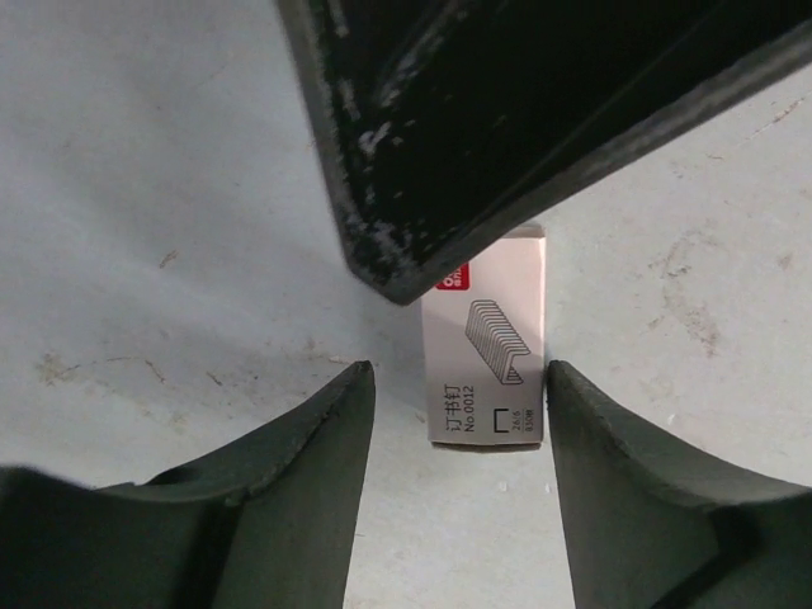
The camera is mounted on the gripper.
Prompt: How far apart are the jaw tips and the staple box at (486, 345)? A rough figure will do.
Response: 19 mm.

